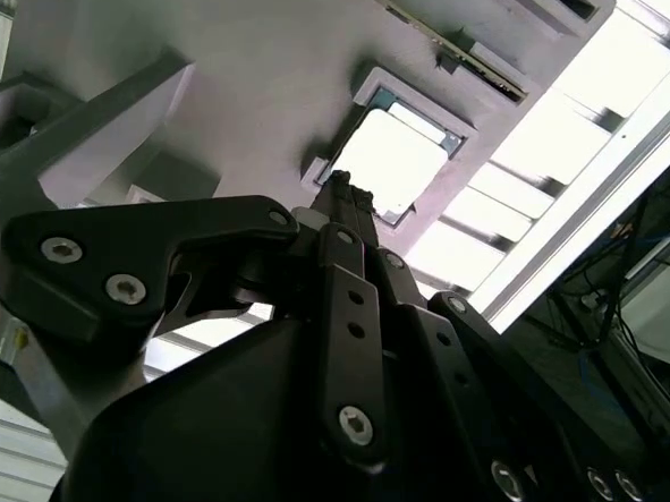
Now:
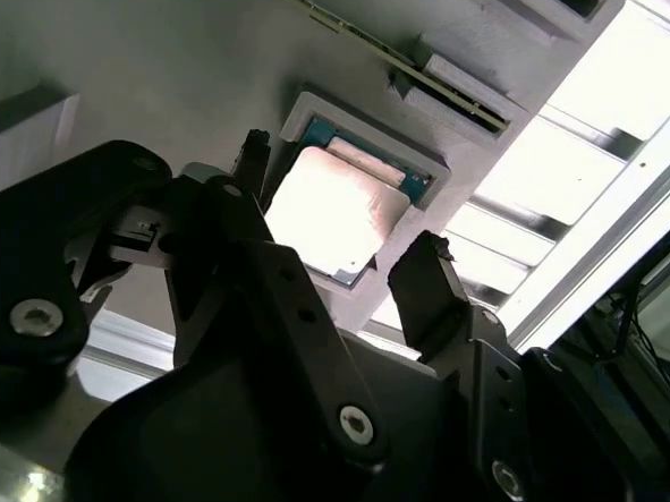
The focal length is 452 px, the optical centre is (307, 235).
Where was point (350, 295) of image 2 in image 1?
[394, 233]
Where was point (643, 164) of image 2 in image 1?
[624, 136]
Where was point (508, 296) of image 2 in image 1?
[514, 244]
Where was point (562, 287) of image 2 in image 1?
[559, 237]
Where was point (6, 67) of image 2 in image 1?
[142, 39]
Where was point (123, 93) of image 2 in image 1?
[231, 63]
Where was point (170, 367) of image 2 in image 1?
hidden
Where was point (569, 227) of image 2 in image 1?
[566, 186]
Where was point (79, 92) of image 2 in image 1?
[196, 61]
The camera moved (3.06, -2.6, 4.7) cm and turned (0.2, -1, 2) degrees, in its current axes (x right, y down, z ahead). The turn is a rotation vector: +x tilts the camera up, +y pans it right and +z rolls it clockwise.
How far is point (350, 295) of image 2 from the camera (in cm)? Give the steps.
Match in image 1: (394, 233)
Lens distortion: small
Without the rotation = (394, 233) rotated by (-0.2, 1, -2) degrees = (402, 231)
Disparity in y = 231 - 295 = -64 px
Pixels from centre = 231 - 235 = -4 px
Depth = (focal length * move down - pixels from centre * move ahead) / disparity = (452 * (-2.6) - (-4) * 4.7) / (-64) = (-1175.2 - (-18.8)) / (-64) = -1156.4 / (-64) = 18.1 cm
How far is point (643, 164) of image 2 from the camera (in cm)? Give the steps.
Match in image 1: (624, 136)
Lens distortion: small
Without the rotation = (624, 136) rotated by (-0.2, 1, -2) degrees = (632, 125)
Disparity in y = 125 - 164 = -39 px
Pixels from centre = 125 - 235 = -110 px
Depth = (focal length * move down - pixels from centre * move ahead) / disparity = (452 * (-2.6) - (-110) * 4.7) / (-39) = (-1175.2 - (-517)) / (-39) = -658.2 / (-39) = 16.9 cm
